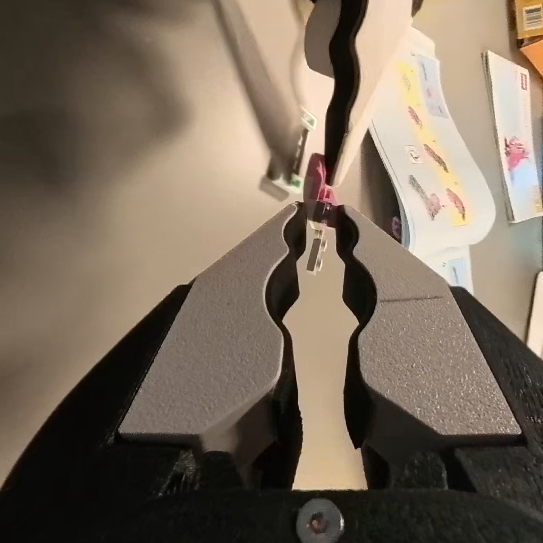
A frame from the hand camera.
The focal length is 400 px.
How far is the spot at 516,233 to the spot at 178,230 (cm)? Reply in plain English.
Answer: Measured in 3D, the distance from the spot at 516,233 to the spot at 178,230 is 41.6 cm.
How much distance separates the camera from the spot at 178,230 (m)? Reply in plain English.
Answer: The z-distance from the camera to the spot at 178,230 is 0.181 m.
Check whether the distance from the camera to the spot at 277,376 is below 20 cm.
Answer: Yes.
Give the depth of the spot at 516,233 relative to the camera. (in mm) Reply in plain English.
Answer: The camera is separated from the spot at 516,233 by 435 mm.
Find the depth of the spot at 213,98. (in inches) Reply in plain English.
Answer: The camera is separated from the spot at 213,98 by 7.7 in.
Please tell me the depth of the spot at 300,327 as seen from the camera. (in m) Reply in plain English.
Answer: The spot at 300,327 sits 0.221 m from the camera.
